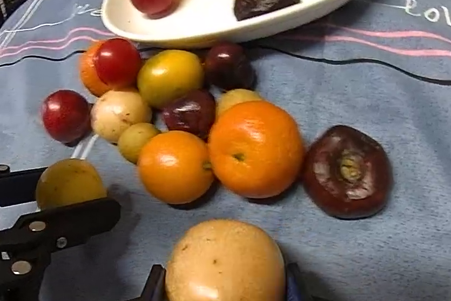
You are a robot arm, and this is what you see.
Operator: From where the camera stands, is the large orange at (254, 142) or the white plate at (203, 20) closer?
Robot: Going with the large orange.
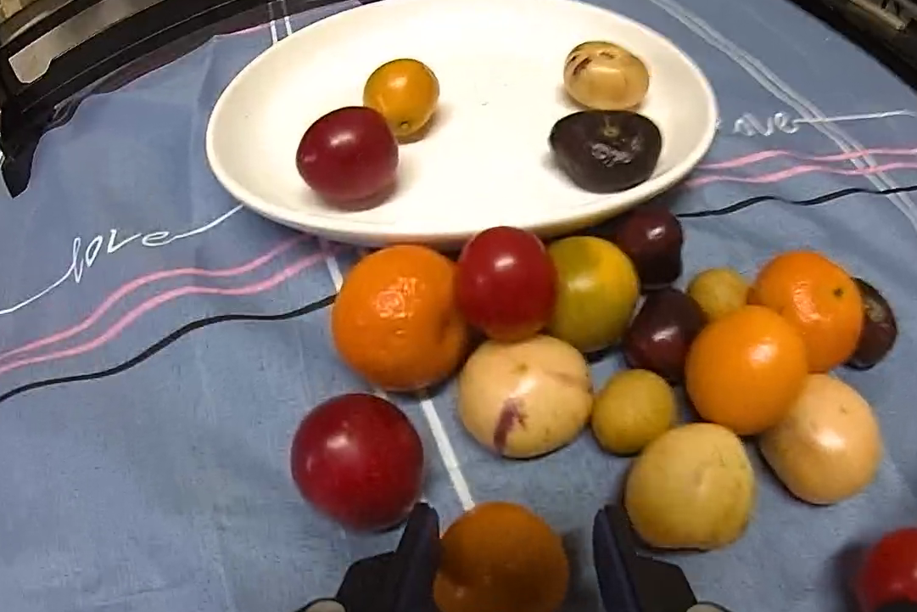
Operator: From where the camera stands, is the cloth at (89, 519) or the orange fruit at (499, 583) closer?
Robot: Going with the orange fruit.
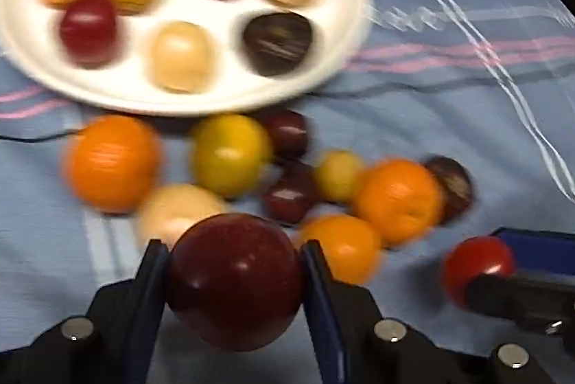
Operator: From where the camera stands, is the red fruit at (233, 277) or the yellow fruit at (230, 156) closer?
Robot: Going with the red fruit.
